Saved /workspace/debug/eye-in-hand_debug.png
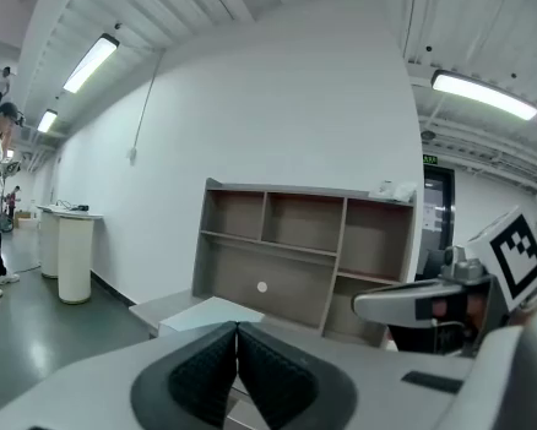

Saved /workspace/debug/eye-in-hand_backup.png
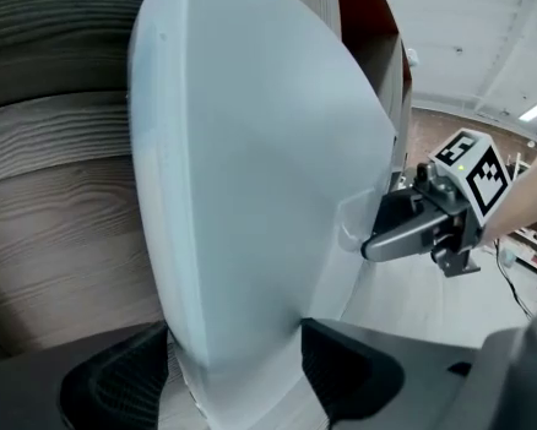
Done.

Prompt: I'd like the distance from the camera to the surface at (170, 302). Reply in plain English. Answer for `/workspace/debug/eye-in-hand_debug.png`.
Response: The photo places the surface at (170, 302) at a depth of 27.1 in.

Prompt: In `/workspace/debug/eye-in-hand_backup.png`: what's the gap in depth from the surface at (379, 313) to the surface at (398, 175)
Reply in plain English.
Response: The front-to-back separation from the surface at (379, 313) back to the surface at (398, 175) is 7.0 in.

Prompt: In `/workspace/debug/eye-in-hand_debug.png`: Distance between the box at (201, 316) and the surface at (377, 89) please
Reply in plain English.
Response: distance from the box at (201, 316) to the surface at (377, 89) is roughly 50.5 in

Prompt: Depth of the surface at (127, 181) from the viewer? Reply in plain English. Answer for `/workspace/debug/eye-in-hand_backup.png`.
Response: Seen from the camera, the surface at (127, 181) lies at a depth of 5.4 in.

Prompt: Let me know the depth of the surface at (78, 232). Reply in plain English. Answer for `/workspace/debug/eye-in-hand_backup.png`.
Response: The camera is separated from the surface at (78, 232) by 4.4 in.

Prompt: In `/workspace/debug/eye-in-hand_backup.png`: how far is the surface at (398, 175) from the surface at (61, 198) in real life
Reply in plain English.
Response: The distance from the surface at (61, 198) to the surface at (398, 175) is 28.8 in.

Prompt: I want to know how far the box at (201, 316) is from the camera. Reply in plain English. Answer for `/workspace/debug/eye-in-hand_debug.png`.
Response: The box at (201, 316) appears at a camera distance of 21.3 in.

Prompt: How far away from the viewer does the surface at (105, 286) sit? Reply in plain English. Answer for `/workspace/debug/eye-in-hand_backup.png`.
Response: The distance between the lens and the surface at (105, 286) is 5.4 in.

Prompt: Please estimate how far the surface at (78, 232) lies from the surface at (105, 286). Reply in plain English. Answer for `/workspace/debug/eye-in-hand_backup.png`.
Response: The segment joining the surface at (78, 232) and the surface at (105, 286) has a length of 2.7 in.

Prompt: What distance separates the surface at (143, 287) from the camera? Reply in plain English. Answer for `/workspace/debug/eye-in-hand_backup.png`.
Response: The surface at (143, 287) is at a depth of 6.9 in.

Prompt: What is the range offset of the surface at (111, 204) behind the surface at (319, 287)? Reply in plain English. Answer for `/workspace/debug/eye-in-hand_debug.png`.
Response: Subtracting the depth of the surface at (319, 287) from that of the surface at (111, 204) gives 24.1 in.

